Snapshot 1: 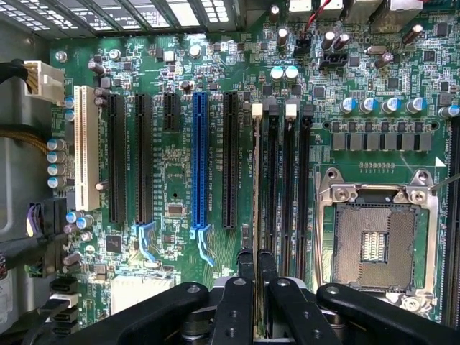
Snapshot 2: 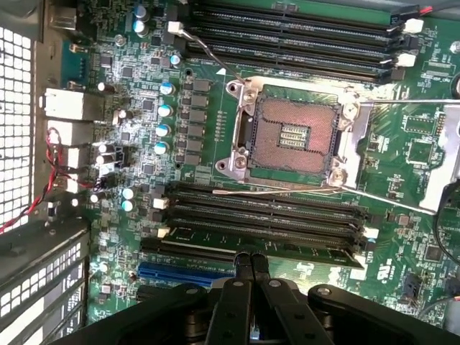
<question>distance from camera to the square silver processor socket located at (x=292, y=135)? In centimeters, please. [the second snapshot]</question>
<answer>20.1</answer>
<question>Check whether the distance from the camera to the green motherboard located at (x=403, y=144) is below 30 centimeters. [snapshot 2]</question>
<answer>yes</answer>
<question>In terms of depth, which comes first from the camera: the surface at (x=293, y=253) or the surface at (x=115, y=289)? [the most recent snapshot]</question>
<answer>surface at (x=293, y=253)</answer>
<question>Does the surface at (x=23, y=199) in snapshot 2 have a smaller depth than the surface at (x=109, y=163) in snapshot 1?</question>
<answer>yes</answer>
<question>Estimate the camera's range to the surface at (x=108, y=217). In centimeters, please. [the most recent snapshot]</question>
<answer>21.7</answer>
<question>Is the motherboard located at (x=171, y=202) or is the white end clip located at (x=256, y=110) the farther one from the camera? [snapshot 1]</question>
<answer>motherboard</answer>
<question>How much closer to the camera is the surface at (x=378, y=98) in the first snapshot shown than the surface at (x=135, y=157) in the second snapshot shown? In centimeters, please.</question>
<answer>2.9</answer>
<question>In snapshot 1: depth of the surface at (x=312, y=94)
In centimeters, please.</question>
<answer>18.6</answer>
